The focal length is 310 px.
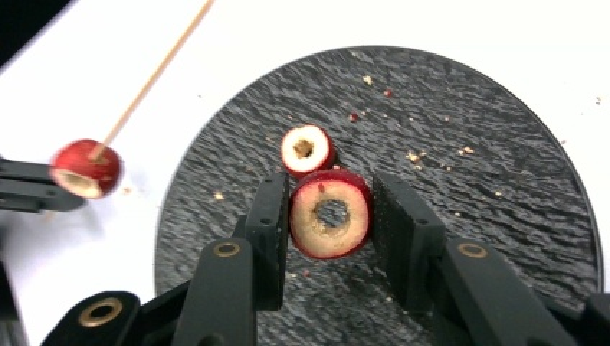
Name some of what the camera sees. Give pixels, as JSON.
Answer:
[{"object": "larger cored fruit ring", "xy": [330, 214]}]

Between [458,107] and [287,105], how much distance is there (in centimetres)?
9.5

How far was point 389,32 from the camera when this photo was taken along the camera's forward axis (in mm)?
206

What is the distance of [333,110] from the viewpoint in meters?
0.183

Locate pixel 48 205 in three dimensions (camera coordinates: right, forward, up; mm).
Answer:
(-150, 182, -19)

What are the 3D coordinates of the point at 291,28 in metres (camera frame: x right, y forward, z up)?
(-0.009, 0.236, 0.110)

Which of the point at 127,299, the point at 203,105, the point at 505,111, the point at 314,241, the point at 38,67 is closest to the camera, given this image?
the point at 127,299

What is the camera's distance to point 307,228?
0.097 metres

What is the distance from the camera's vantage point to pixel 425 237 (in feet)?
0.235

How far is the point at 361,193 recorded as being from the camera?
0.098 metres

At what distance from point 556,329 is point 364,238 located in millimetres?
54

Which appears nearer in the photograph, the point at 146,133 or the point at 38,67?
the point at 146,133

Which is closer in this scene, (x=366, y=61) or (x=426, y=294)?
(x=426, y=294)

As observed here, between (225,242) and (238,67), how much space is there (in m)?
0.199

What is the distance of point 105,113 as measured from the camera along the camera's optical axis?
0.902ft

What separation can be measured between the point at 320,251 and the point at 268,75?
5.26 inches

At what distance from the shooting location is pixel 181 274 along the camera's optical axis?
6.85 inches

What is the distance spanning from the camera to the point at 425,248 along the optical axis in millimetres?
72
